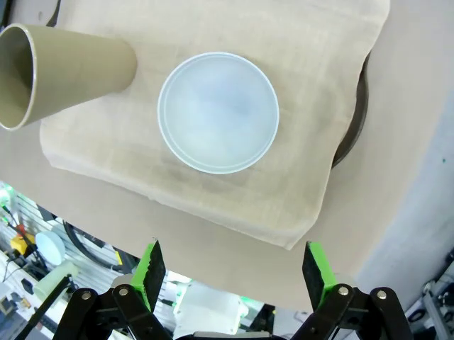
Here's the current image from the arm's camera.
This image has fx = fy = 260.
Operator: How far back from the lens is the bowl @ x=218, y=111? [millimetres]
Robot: Maybe 270mm.
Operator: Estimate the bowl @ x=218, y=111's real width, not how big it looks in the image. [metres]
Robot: About 0.115m.
